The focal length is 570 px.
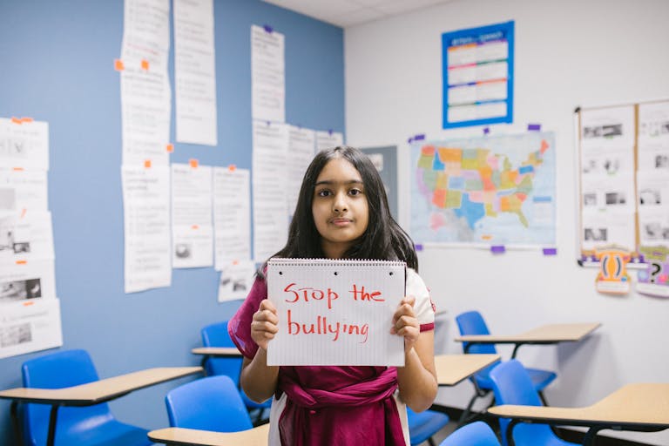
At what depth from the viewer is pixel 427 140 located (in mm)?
4164

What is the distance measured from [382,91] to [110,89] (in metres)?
2.13

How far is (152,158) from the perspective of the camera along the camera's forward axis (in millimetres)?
3186

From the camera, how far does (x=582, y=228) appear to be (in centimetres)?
352

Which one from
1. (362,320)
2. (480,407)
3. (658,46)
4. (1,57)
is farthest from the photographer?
(480,407)

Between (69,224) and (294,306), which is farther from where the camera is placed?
(69,224)

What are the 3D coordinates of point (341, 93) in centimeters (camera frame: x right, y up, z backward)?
(5, 104, -461)

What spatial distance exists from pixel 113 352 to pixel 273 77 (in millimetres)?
2091

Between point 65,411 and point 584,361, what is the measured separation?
2924 mm

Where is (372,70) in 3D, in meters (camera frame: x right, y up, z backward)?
(0.30, 1.19, -4.48)

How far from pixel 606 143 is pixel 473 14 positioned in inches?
50.4

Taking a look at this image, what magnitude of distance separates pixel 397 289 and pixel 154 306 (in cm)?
244

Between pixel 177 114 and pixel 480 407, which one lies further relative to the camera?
pixel 480 407

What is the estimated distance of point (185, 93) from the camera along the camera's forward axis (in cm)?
339

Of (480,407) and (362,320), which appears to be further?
(480,407)

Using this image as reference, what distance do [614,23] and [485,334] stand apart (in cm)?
205

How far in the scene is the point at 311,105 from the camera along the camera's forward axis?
4309mm

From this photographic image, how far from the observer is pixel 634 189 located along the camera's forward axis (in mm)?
3332

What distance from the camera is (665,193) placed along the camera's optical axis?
324 centimetres

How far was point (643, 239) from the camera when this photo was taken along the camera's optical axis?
3.30 metres

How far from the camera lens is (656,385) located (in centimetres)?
225

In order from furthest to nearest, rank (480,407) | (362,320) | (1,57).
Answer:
(480,407) → (1,57) → (362,320)

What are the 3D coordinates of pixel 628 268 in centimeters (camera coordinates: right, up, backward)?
(173, -27, -336)
